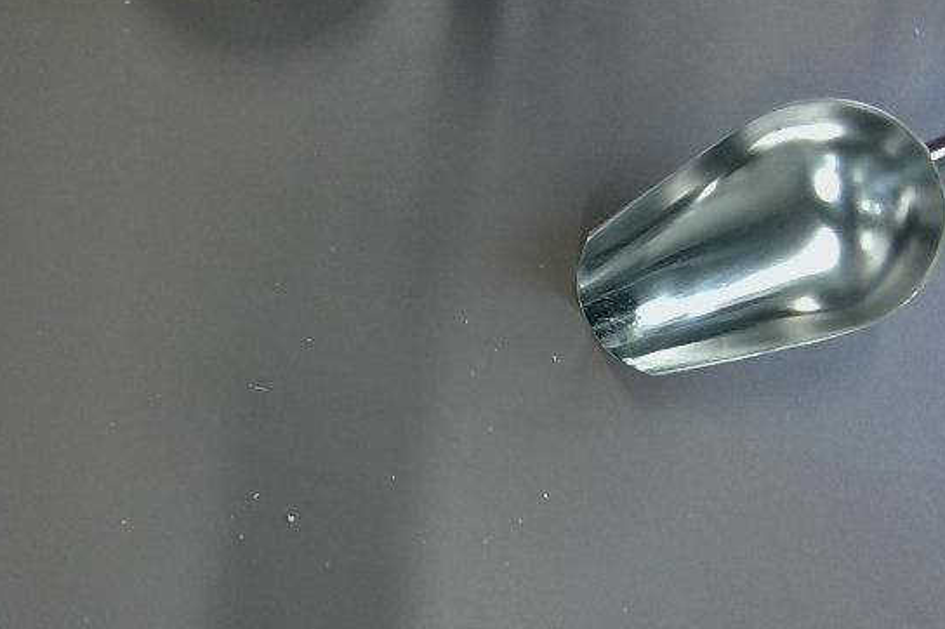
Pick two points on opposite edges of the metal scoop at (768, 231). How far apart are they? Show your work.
Actual span ≈ 15.2 cm
Edges: (577, 279), (941, 188)
Span in the image = sqrt((941 - 577)^2 + (279 - 188)^2) = 375 px
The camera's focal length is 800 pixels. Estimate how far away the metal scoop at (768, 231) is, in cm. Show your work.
Depth = focal length * actual span / span in the image = 800 * 15.2 / 375 = 32.4 cm
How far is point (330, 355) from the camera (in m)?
0.376
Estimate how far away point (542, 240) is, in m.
0.372
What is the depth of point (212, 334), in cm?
37.9
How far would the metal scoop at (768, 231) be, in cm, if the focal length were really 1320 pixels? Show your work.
Depth = focal length * actual span / span in the image = 1320 * 15.2 / 375 = 53.5 cm
